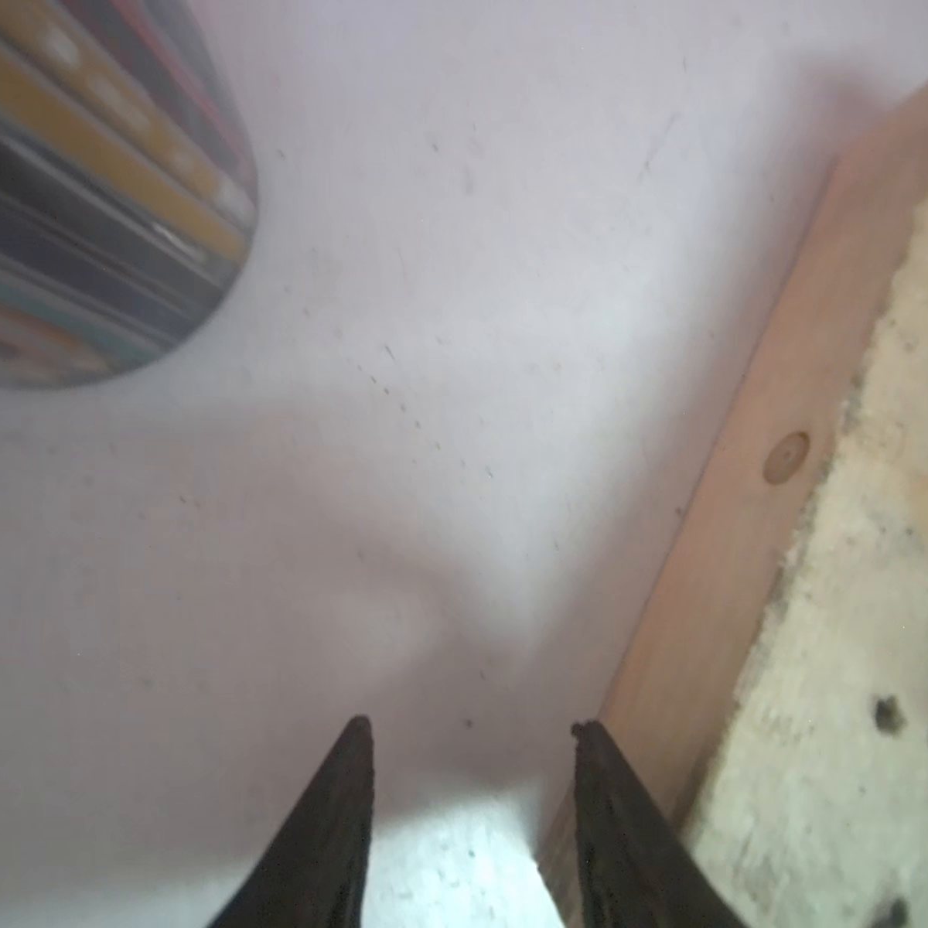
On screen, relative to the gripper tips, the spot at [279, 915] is lower.
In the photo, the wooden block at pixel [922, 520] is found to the right of the gripper.
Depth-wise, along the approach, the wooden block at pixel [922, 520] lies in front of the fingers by 25 millimeters.
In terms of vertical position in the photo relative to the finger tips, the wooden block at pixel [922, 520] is further up.
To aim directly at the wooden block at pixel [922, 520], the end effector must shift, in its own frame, up.
